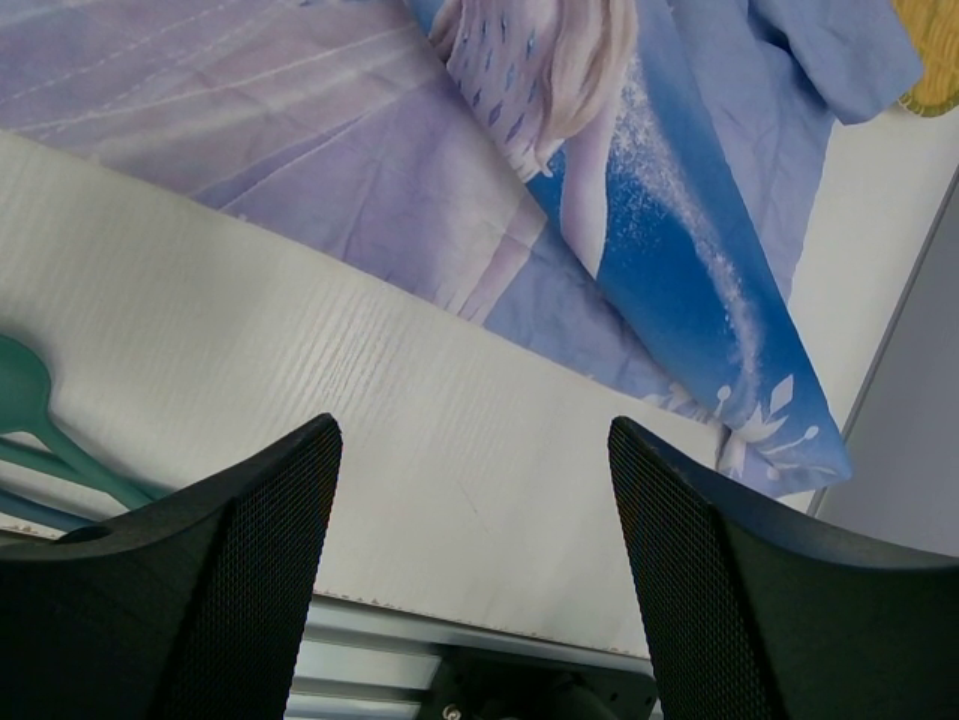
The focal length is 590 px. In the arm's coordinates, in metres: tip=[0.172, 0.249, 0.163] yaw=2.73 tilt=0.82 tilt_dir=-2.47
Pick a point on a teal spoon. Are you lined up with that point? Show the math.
Teal spoon: at (24, 375)
Where the gripper would land if it went straight down: (333, 348)
Error right in the picture ≈ -0.118 m
Error up in the picture ≈ -0.001 m
Picture right, in the arm's axes = (cos(yaw), sin(yaw)) = (cos(2.73), sin(2.73)) = (-0.916, 0.400)
Picture up, in the arm's axes = (-sin(yaw), cos(yaw)) = (-0.400, -0.916)
Move = error right * picture right + error up * picture up = -0.118 * (-0.916, 0.400) + (-0.001) * (-0.400, -0.916) = (0.108, -0.046) m
Target = tip + move = (0.172, 0.249) + (0.108, -0.046) = (0.280, 0.203) m
Length of the move = sqrt(0.108^2 + (-0.046)^2) = 0.117 m
Lined up (within 0.02 m)? 0.117 >= 0.02, so no
